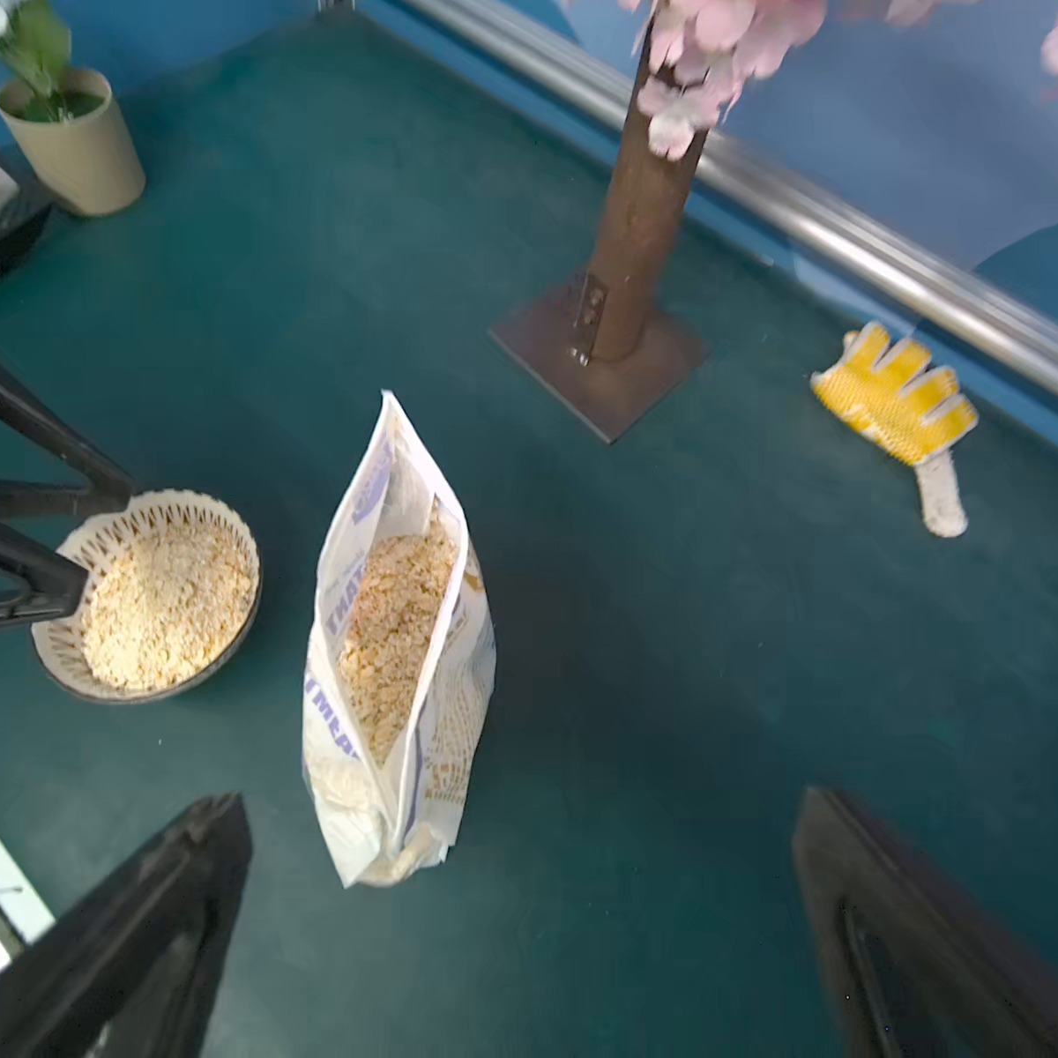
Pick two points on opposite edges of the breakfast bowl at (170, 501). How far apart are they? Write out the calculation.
Real size ≈ 12.0 cm
Edges: (117, 704), (186, 490)
Apparent size = √((186 - 117)² + (704 - 490)²) = 225 px
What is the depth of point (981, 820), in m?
0.382
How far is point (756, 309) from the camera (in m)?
0.592
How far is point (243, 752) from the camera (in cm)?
35.1
